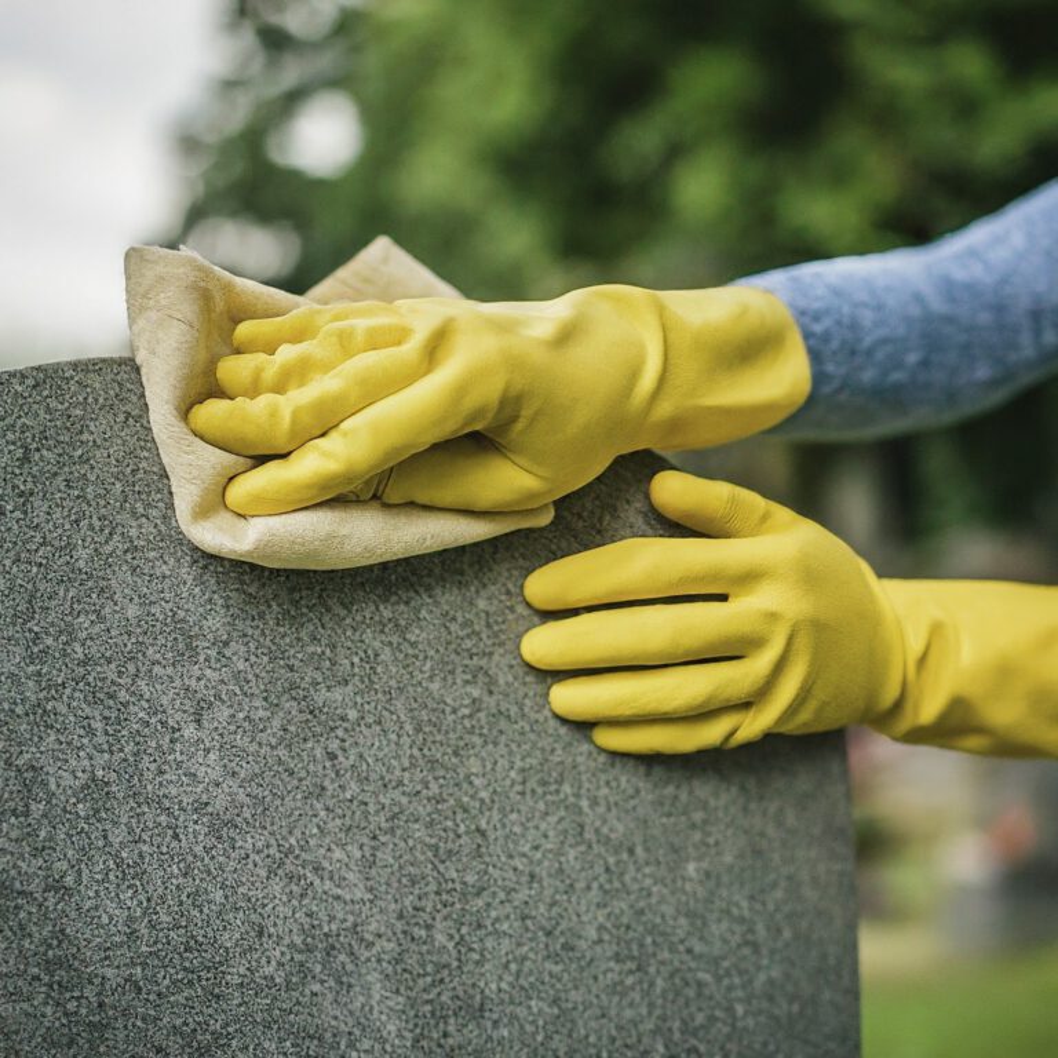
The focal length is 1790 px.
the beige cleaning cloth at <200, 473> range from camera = 76.8 cm
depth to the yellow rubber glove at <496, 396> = 76.5 cm
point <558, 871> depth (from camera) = 87.4 cm
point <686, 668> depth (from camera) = 85.5 cm
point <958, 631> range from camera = 93.2 cm
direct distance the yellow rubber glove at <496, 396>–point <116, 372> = 17.0 cm
